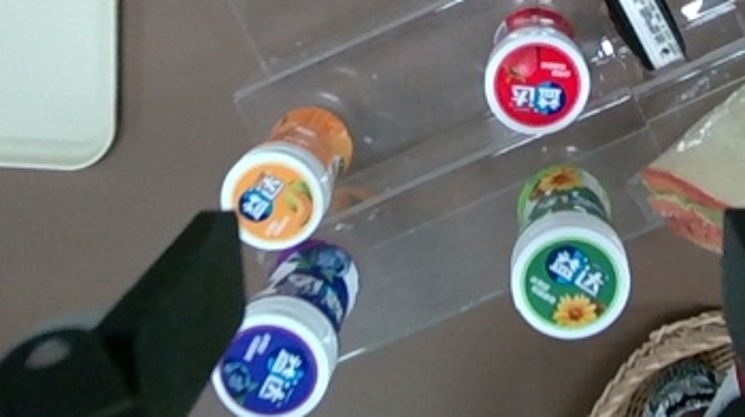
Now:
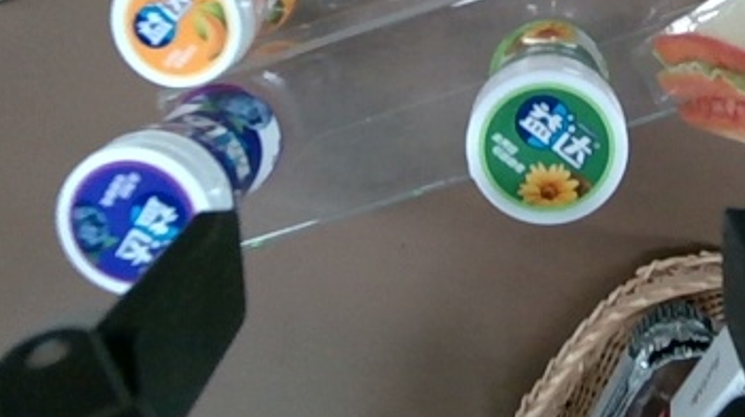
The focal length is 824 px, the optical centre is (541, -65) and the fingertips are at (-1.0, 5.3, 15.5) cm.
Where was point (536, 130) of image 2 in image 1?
[561, 271]
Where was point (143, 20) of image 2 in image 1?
[246, 201]
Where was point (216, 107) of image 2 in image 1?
[309, 263]
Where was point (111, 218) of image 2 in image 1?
[252, 368]
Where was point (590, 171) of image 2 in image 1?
[604, 296]
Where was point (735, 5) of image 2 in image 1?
[698, 149]
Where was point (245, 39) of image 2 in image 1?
[326, 204]
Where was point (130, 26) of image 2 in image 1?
[237, 206]
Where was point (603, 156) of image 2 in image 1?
[612, 285]
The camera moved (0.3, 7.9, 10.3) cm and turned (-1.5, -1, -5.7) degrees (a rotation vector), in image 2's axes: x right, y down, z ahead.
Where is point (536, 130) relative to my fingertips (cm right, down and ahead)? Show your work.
Match in image 1: (561, 271)
Lens distortion: small
Without the rotation = (561, 271) rotated by (1.5, 1, 5.7) degrees = (543, 247)
Parallax in y = 247 − 130 = 117 px
Pixels from centre = 247 − (-65) = 312 px
Depth = (focal length × move down − pixels from centre × move ahead) ÷ parallax = (824 × 7.9 − 312 × 10.3) ÷ 117 = (6509.6 − 3213.6) ÷ 117 = 3296 ÷ 117 = 28.2 cm
Right of the camera = (x − centre x) × depth ÷ focal length = (536 − 541) × 28.2 ÷ 824 = -0.2 cm
Down from the camera = (y − centre y) × depth ÷ focal length = (130 − (-65)) × 28.2 ÷ 824 = 6.7 cm
Offset = (right, down, depth) − fingertips = (-0.2, 6.7, 28.2) − (-1.0, 5.3, 15.5) = (0.8, 1.4, 12.7) cm
Between the fingers? no
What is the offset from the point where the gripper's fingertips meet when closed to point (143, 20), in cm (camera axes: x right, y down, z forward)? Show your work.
Match in image 1: (246, 201)
Lens distortion: small
Without the rotation = (246, 201) rotated by (1.5, 1, 5.7) degrees = (241, 146)
Parallax in y = 146 − 20 = 126 px
Pixels from centre = 146 − (-65) = 211 px
Depth = (focal length × move down − pixels from centre × move ahead) ÷ parallax = (824 × 7.9 − 211 × 10.3) ÷ 126 = (6509.6 − 2173.3) ÷ 126 = 4336.3 ÷ 126 = 34.4 cm
Right of the camera ≈ -16.8 cm
Down from the camera ≈ 3.6 cm
Offset = (right, down, depth) − fingertips = (-16.8, 3.6, 34.4) − (-1.0, 5.3, 15.5) = (-15.8, -1.7, 18.9) cm
Between the fingers? no
